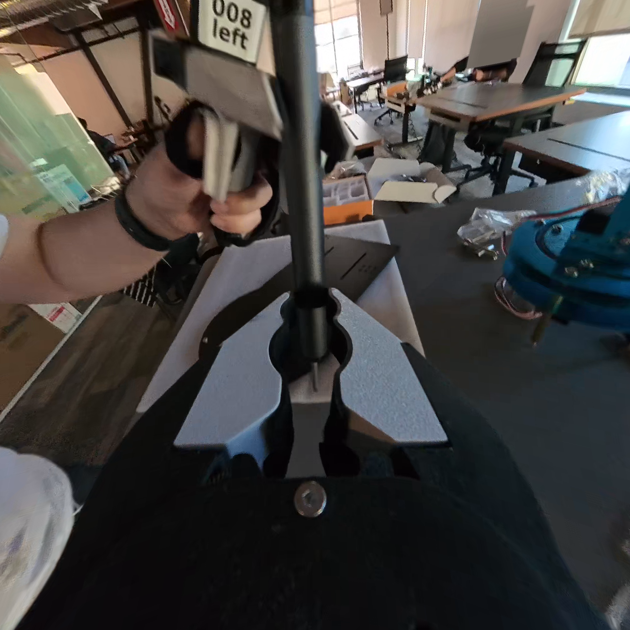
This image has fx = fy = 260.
[INFO] the slim black screwdriver located at (303, 204) vs the black plate located at (358, 262) closest: The slim black screwdriver.
[INFO] point (503, 80) vs point (520, 435) closest: Point (520, 435).
[INFO] point (381, 435) vs point (69, 215) closest: Point (381, 435).
[INFO] point (499, 104) vs point (98, 311) closest: Point (499, 104).
[INFO] point (16, 288) camera range: 286 mm.
[INFO] the black plate located at (358, 262) distance from the slim black screwdriver located at (303, 204): 256 mm.
